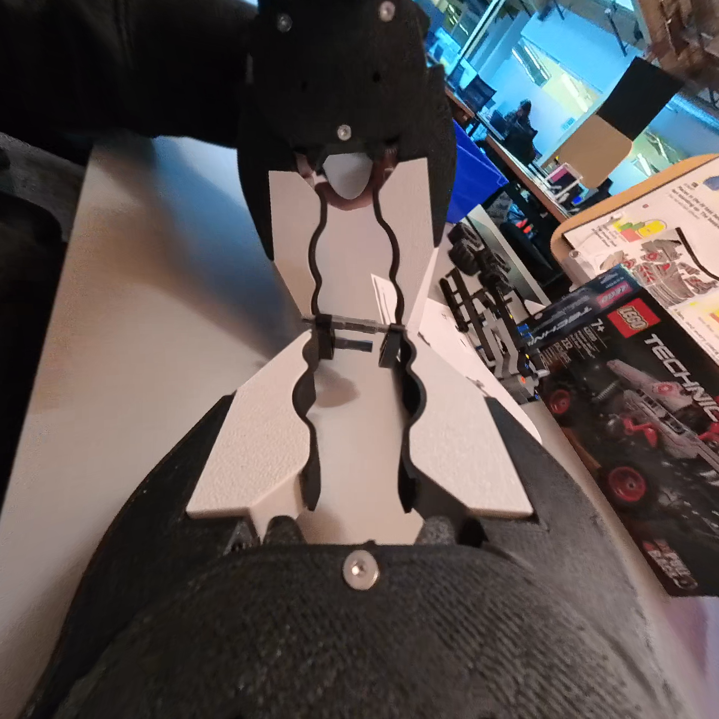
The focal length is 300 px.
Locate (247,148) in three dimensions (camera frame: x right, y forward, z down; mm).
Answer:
(-51, 139, -97)

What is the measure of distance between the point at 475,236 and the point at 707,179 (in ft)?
0.971

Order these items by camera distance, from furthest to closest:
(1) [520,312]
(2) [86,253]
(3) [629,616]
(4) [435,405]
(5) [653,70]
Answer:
(5) [653,70] > (1) [520,312] > (2) [86,253] > (4) [435,405] > (3) [629,616]

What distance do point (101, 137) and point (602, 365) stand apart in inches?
18.67

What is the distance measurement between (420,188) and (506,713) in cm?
16.4

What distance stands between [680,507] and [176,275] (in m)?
0.455

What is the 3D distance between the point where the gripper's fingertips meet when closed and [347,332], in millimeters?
81

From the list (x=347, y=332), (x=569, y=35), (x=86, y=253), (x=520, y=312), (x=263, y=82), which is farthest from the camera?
(x=569, y=35)

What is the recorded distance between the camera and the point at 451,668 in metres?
0.040

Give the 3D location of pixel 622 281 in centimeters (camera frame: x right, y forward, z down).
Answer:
(28.7, 33.0, -8.5)

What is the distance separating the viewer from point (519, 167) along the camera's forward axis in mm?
1811

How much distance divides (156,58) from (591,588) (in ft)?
0.919

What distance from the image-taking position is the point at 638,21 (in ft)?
14.845

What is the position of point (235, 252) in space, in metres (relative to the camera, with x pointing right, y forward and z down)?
(-0.088, 0.214, -0.076)

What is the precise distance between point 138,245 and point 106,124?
0.314 feet

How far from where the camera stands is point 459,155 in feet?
1.351

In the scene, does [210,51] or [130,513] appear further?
[210,51]

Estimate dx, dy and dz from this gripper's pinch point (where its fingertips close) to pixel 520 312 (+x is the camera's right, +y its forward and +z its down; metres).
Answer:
(0.268, 0.351, -0.064)

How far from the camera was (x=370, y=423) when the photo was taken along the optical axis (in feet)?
0.651

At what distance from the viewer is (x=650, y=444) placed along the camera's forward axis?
11.52 inches

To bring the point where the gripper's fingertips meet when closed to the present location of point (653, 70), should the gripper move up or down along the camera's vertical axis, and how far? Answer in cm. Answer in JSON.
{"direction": "up", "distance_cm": 128.4}

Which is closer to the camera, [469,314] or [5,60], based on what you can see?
[5,60]

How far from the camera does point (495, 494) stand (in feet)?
0.214

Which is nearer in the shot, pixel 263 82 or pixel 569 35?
pixel 263 82

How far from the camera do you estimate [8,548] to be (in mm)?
92

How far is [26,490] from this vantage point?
3.97 inches

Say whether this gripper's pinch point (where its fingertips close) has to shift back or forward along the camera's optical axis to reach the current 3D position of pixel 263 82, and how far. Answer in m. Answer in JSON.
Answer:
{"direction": "back", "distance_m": 0.027}
